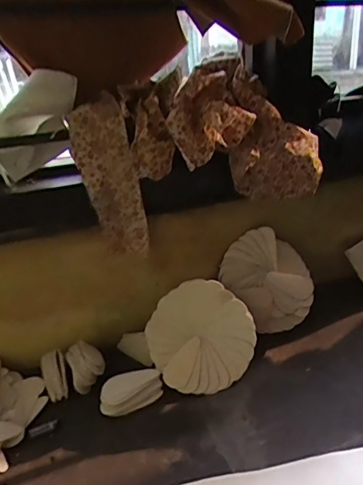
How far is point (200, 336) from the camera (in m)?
0.554
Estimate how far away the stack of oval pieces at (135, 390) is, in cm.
56.2
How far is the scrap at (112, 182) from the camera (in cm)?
57.2
